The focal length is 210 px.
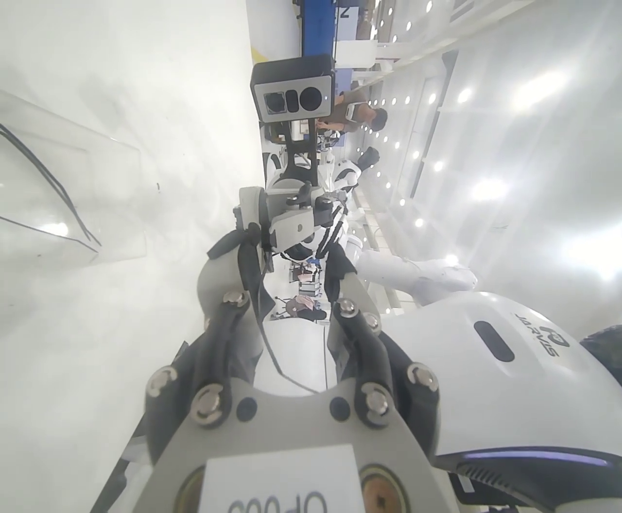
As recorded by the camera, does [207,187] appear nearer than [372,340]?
No

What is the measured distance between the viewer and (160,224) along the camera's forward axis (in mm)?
273

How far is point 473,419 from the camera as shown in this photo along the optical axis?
29.8cm

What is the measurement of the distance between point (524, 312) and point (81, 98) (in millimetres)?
621

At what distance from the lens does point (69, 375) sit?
0.179 metres

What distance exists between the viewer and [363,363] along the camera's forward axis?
70 millimetres

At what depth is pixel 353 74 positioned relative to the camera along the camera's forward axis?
5375 mm

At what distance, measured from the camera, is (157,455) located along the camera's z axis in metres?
0.058

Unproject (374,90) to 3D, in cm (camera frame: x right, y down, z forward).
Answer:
(208.7, -451.7, 596.3)

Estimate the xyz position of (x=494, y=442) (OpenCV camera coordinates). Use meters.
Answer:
(0.255, 0.245, 0.282)

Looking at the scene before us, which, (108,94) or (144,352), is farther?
(144,352)

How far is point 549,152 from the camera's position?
294.2 cm

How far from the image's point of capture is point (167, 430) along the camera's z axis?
0.061 meters

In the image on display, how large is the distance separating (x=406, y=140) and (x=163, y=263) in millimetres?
6638

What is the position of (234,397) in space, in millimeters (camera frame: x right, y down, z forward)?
(-19, 42, 63)

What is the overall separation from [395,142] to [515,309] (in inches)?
259.53

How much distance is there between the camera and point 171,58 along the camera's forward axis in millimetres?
278

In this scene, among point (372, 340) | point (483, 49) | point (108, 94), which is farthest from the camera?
point (483, 49)

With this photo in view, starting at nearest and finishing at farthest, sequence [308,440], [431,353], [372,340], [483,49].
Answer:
1. [308,440]
2. [372,340]
3. [431,353]
4. [483,49]

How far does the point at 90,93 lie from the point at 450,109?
6076 millimetres

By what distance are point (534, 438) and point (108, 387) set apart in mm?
488

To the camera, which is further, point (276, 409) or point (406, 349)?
point (406, 349)

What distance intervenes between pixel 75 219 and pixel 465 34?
627.4cm
